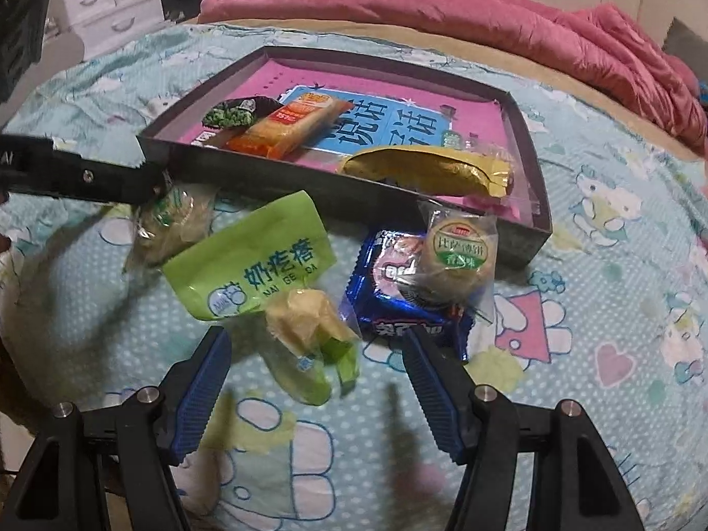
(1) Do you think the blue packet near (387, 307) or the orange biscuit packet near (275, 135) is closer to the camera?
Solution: The blue packet.
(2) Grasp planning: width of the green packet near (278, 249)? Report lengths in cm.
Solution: Approximately 3.7cm.
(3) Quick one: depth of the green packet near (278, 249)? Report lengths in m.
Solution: Approximately 0.149m.
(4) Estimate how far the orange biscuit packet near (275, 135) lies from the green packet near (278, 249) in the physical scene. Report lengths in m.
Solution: Approximately 0.102m.
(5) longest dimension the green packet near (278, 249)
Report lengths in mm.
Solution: Approximately 78mm.
